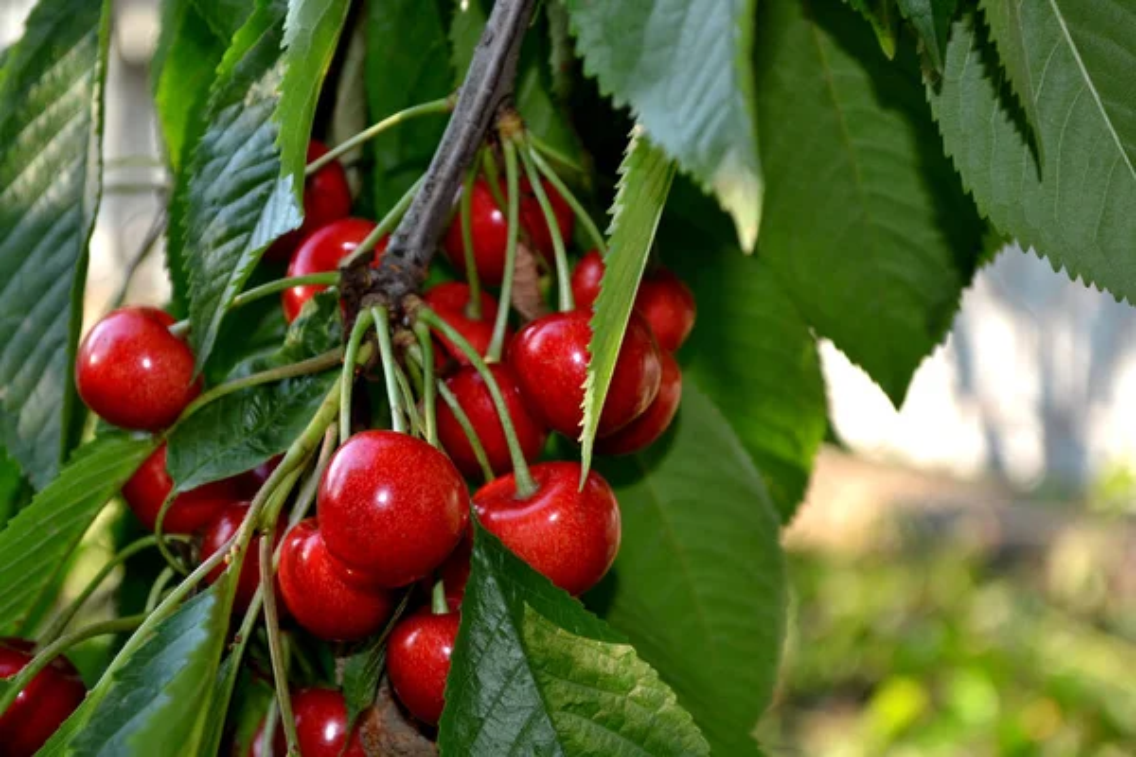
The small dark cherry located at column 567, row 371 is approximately 2 cm in width.
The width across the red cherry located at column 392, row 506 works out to 2 cm.
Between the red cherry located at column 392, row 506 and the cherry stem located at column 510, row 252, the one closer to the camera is the red cherry.
